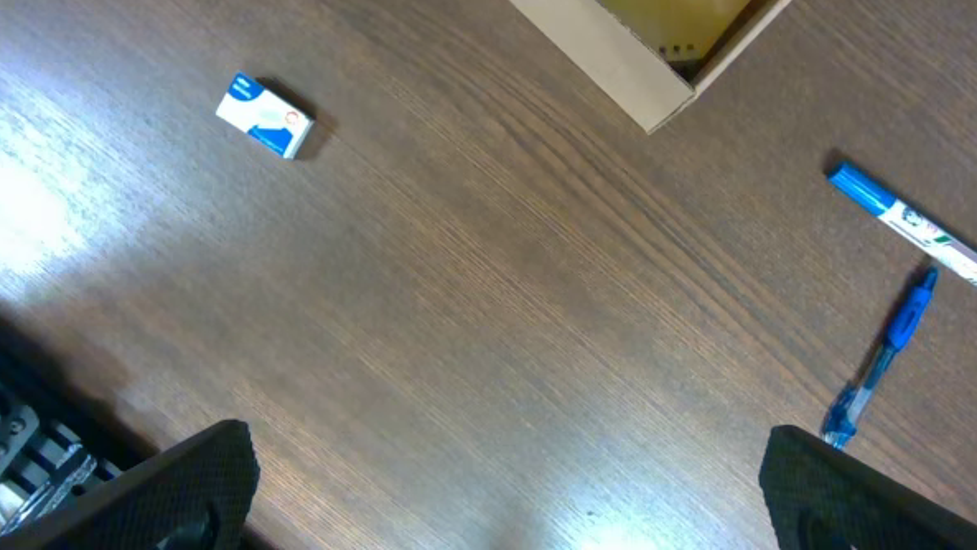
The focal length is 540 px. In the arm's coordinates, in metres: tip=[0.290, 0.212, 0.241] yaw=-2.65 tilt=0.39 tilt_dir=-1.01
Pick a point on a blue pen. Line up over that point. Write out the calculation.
Blue pen: pixel (839, 424)
Going straight down, the gripper lands at: (523, 290)
Gap right in the image ≈ 0.201 m
Gap up in the image ≈ -0.083 m
Image right, in the arm's axes = (cos(yaw), sin(yaw)) = (cos(-2.65), sin(-2.65)) = (-0.882, -0.472)
Image up, in the arm's axes = (-sin(yaw), cos(yaw)) = (0.472, -0.882)
Move = gap right · image right + gap up · image up = 0.201 · (-0.882, -0.472) + (-0.083) · (0.472, -0.882) = (-0.216, -0.022) m
Target = tip + move = (0.290, 0.212) + (-0.216, -0.022) = (0.074, 0.190) m
Distance to move = √((-0.216)² + (-0.022)²) = 0.217 m
Lined up already (within 0.02 m)? 0.217 ≥ 0.02, so no
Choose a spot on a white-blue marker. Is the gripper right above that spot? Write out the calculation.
White-blue marker: pixel (872, 196)
Going straight down, the gripper lands at: (523, 290)
Gap right in the image ≈ 0.211 m
Gap up in the image ≈ 0.061 m
Image right, in the arm's axes = (cos(yaw), sin(yaw)) = (cos(-2.65), sin(-2.65)) = (-0.882, -0.472)
Image up, in the arm's axes = (-sin(yaw), cos(yaw)) = (0.472, -0.882)
Move = gap right · image right + gap up · image up = 0.211 · (-0.882, -0.472) + 0.061 · (0.472, -0.882) = (-0.157, -0.153) m
Target = tip + move = (0.290, 0.212) + (-0.157, -0.153) = (0.133, 0.059) m
Distance to move = √((-0.157)² + (-0.153)²) = 0.219 m
Lined up (within 0.02 m)? 0.219 ≥ 0.02, so no
